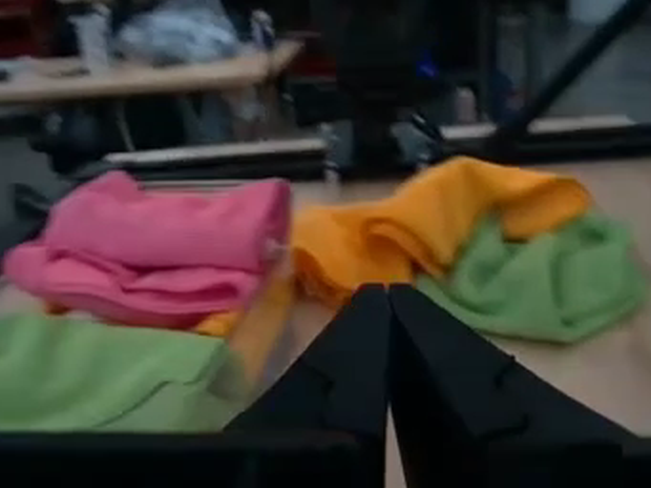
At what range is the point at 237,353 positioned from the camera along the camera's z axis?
13.06 inches

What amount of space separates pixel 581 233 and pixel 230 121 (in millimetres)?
2357

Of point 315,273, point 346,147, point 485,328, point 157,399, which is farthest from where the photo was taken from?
point 346,147

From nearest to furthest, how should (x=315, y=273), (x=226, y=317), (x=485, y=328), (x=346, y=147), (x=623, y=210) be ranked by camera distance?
(x=226, y=317) < (x=485, y=328) < (x=315, y=273) < (x=623, y=210) < (x=346, y=147)

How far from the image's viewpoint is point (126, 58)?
2402mm

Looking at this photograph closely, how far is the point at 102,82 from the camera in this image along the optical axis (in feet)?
6.796

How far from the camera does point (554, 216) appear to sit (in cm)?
48.3

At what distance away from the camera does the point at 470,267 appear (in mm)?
456

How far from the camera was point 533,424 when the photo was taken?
61 millimetres

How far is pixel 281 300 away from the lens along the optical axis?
0.394 m

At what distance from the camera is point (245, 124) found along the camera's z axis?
2.713 meters

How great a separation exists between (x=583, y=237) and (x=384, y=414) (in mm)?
475

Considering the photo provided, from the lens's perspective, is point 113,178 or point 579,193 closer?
point 113,178

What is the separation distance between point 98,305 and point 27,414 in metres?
0.077

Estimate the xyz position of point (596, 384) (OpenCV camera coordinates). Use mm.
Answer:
(163, 84, 370)

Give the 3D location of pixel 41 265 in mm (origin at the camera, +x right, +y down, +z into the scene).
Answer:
(-174, 13, 381)

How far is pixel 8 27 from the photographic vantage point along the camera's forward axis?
4.521 meters

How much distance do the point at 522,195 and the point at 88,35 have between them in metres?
2.158

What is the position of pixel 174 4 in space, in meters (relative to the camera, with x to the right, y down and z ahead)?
(-0.598, -0.951, 2.412)

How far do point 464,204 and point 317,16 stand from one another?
0.227 m

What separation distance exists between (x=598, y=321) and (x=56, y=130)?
8.985ft

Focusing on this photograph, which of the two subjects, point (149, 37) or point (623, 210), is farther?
point (149, 37)

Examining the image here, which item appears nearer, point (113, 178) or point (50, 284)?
point (50, 284)
